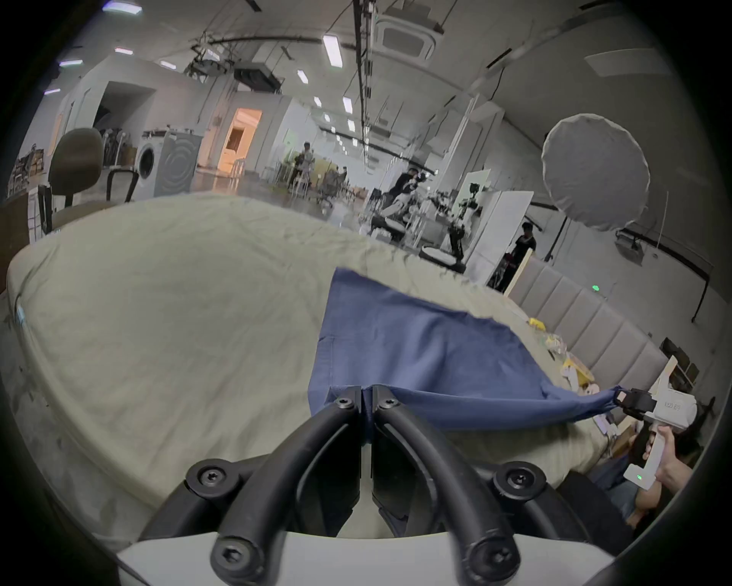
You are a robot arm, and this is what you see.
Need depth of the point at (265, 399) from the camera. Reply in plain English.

In camera coordinates, the point at (265, 399) has a depth of 7.6 inches.

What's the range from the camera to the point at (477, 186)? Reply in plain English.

Along the camera's viewing axis, the point at (477, 186) is 104.6 inches out.

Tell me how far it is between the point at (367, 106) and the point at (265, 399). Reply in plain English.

Between the point at (367, 106) and the point at (265, 399), the distance is 340.5 inches.

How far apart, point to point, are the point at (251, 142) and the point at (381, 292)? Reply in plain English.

The distance from the point at (251, 142) to the point at (381, 292) is 302.9 inches.

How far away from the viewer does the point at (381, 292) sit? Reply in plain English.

The camera sees the point at (381, 292) at a depth of 19.8 inches.

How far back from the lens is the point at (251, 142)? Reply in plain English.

The camera sees the point at (251, 142) at a depth of 204.7 inches.

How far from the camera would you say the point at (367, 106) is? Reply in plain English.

The distance from the camera to the point at (367, 106) is 225.6 inches.

